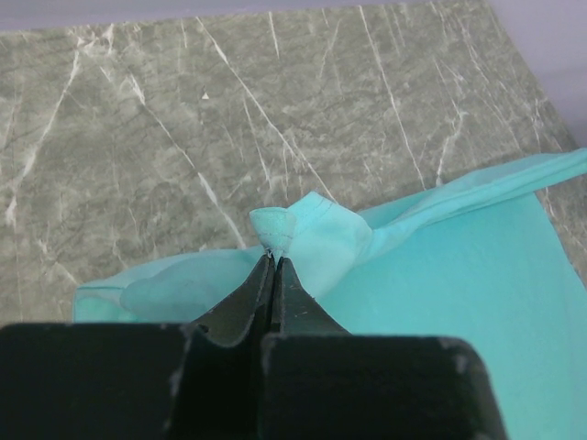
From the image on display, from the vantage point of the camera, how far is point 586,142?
0.621 metres

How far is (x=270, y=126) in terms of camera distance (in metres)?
0.367

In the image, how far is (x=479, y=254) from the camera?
1.395 ft

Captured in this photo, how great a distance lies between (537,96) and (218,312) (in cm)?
72.4

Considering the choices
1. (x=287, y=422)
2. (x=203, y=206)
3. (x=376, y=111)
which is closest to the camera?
(x=287, y=422)

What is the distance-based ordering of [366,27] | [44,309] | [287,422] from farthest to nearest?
[366,27] → [44,309] → [287,422]

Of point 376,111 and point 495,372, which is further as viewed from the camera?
point 376,111

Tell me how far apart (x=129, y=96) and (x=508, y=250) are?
464 mm

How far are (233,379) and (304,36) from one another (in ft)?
1.485

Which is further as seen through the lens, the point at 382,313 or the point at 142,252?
the point at 382,313

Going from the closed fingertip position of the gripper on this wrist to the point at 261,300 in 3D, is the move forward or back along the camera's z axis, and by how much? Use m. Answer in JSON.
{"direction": "back", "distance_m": 0.052}

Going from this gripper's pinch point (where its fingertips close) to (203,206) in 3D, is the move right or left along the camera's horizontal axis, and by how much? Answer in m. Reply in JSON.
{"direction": "left", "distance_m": 0.071}

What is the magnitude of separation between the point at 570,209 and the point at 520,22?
1.183 ft

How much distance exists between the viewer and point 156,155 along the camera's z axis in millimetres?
309

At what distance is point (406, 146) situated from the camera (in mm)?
439

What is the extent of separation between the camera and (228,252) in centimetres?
30.6

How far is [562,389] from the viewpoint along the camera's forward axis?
1.356 feet

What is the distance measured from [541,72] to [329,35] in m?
0.446

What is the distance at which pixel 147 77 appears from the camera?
0.329 m

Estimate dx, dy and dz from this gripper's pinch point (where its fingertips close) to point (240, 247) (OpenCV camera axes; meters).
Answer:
(-0.039, 0.005, 0.164)

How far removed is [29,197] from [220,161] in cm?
15.0

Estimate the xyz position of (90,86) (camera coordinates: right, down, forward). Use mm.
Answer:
(-173, -117, 305)

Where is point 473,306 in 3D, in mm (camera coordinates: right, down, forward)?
(202, 94, 396)

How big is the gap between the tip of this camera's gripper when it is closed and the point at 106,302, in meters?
0.155

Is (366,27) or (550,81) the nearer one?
(366,27)

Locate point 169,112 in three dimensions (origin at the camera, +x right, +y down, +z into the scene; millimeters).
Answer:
(-112, -101, 326)

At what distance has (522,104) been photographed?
584mm
